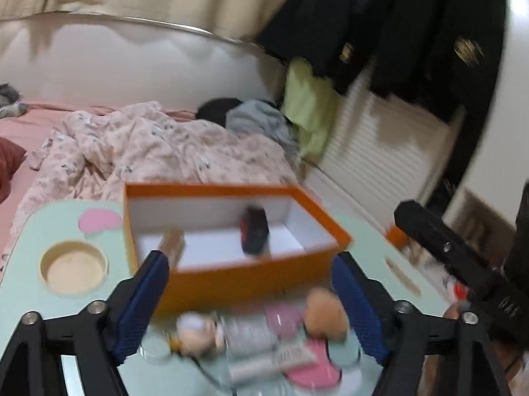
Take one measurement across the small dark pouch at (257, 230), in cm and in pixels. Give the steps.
Real size ≈ 3.8 cm
Opposite edges: (240, 232), (269, 229)
Apparent size = sqrt((269 - 240)^2 + (232 - 229)^2) = 29 px
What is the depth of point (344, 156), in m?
1.108
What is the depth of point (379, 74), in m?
0.754
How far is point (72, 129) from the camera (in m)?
0.802
